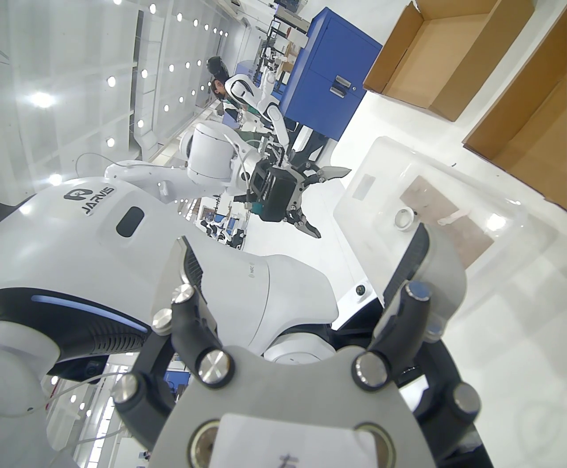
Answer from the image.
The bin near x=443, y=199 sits 360mm from the camera.
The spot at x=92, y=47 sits 3215mm from the camera.
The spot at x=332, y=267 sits 2050mm from the camera.
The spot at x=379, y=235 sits 467mm from the camera.
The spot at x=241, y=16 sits 5521mm from the camera.
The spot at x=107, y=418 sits 3585mm from the camera.
